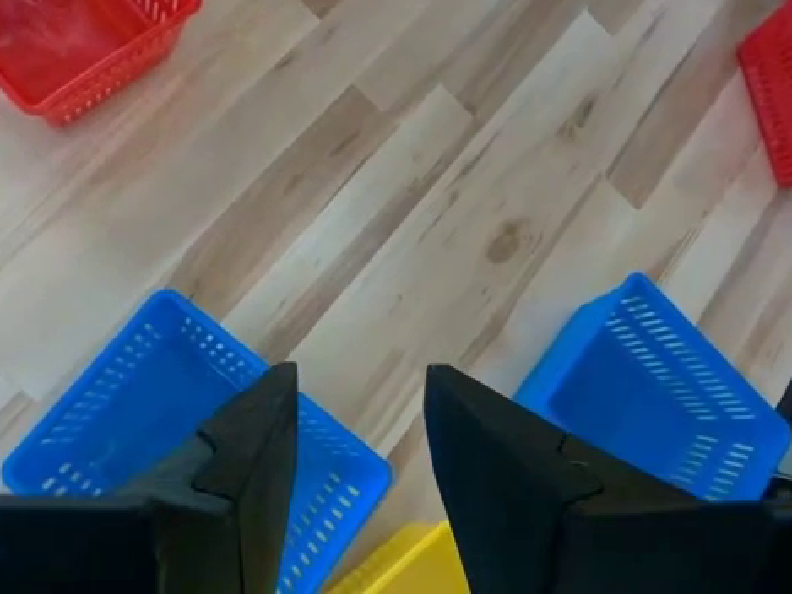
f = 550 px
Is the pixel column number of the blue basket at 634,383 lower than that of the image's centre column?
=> no
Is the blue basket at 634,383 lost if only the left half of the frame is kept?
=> yes
